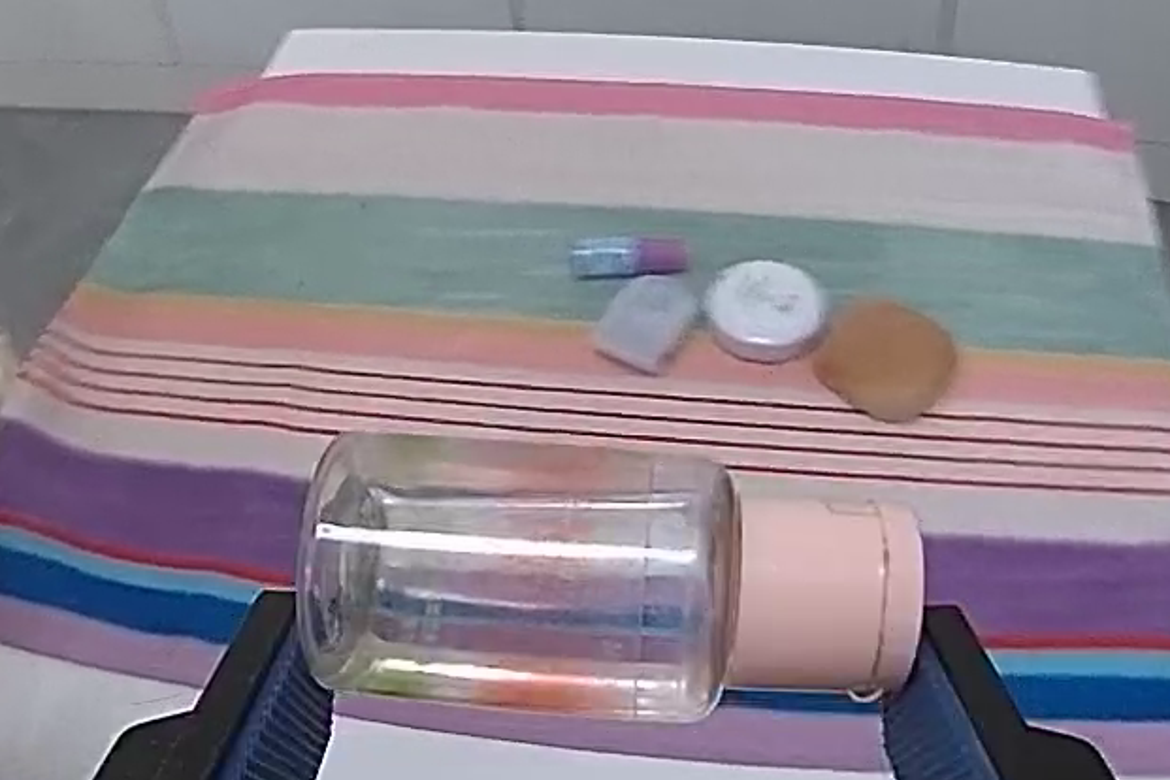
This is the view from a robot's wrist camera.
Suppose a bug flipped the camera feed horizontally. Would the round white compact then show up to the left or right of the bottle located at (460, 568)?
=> left
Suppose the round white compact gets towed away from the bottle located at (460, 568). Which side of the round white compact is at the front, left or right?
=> right
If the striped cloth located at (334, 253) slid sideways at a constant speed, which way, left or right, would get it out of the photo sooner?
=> left
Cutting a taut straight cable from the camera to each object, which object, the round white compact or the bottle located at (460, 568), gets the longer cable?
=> the round white compact
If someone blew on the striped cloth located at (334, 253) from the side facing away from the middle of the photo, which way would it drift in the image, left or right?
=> right
